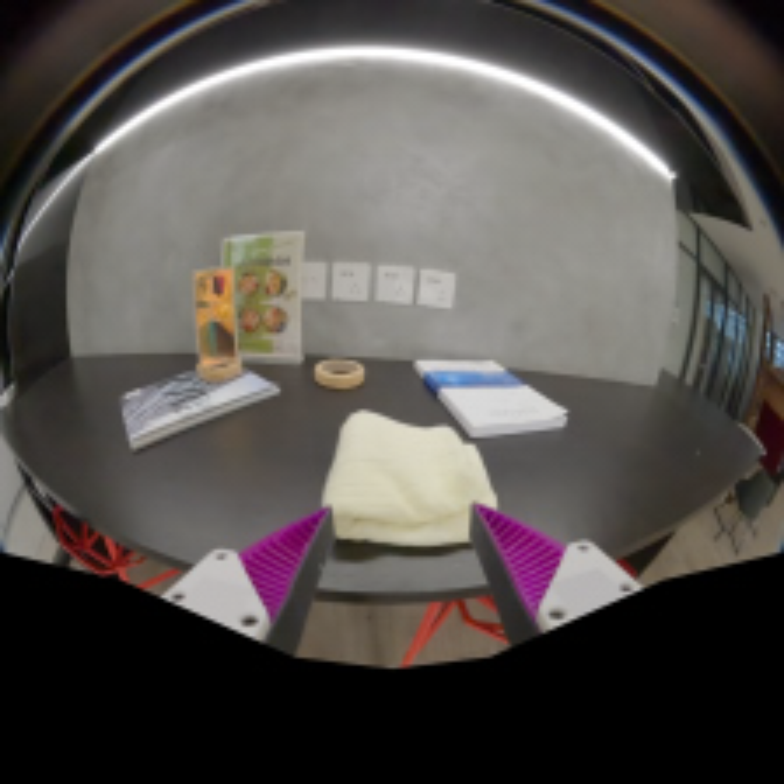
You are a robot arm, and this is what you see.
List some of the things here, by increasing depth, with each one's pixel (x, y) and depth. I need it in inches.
1. cream folded towel: [390, 481]; 11.5 in
2. gray magazine: [159, 411]; 16.7 in
3. white blue book: [484, 404]; 21.1 in
4. tape roll: [229, 369]; 22.4 in
5. red metal chair: [435, 614]; 23.4 in
6. tape roll: [330, 372]; 25.3 in
7. white wall socket: [351, 281]; 27.2 in
8. white wall socket: [313, 288]; 27.2 in
9. white wall socket: [397, 285]; 27.7 in
10. white wall socket: [435, 288]; 28.0 in

